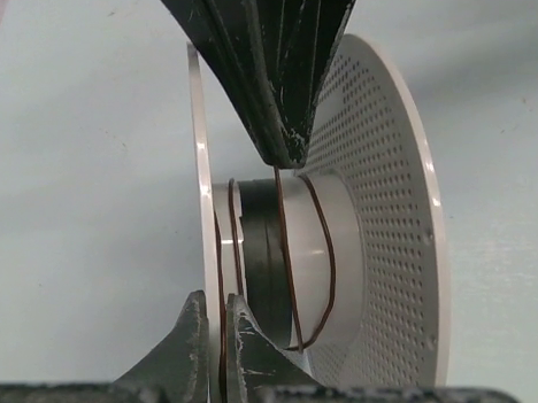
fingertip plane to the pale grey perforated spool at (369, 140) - 6.7 cm.
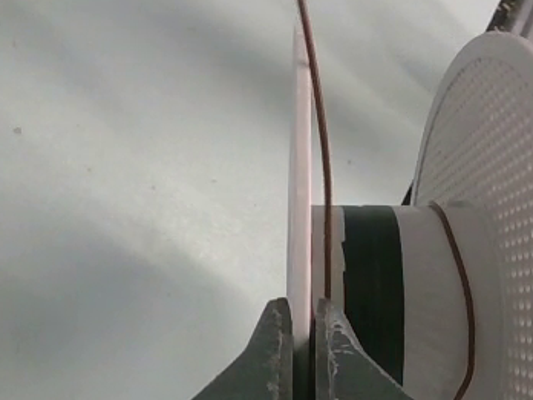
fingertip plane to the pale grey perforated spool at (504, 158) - 5.7 cm.
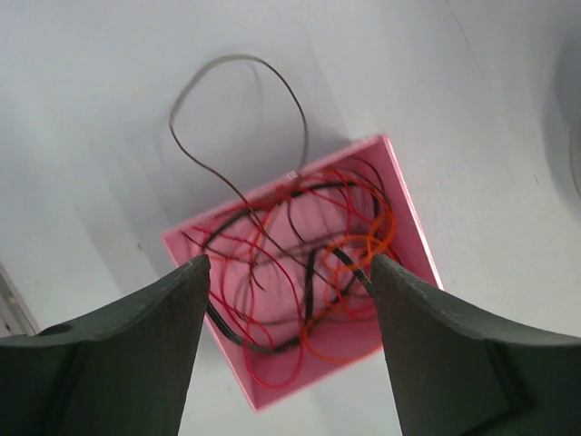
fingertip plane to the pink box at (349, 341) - 2.3 cm.
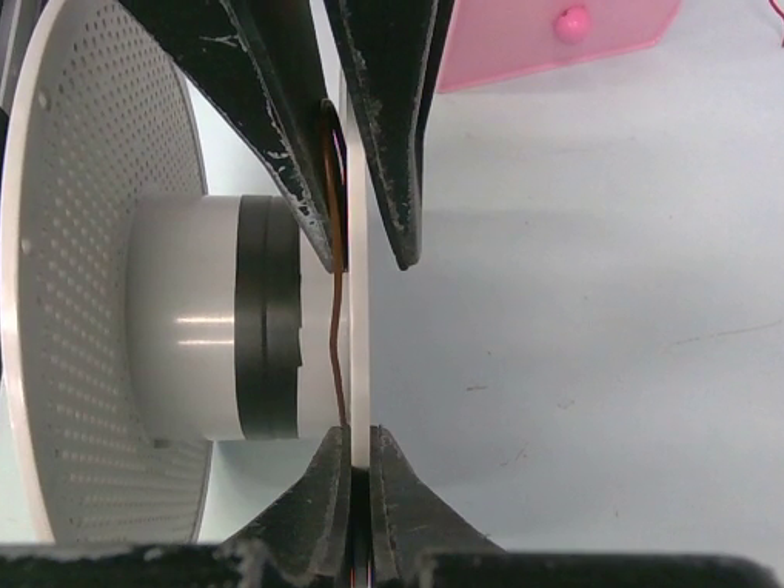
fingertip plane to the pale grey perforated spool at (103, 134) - 5.4 cm.
